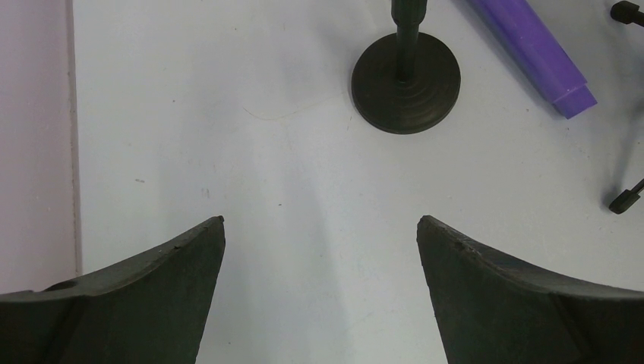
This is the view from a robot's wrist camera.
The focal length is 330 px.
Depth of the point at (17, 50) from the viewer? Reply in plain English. It's about 439 millimeters away.
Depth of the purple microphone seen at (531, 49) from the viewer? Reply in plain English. It's about 296 millimeters away.
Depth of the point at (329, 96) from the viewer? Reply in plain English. It's about 357 millimeters away.
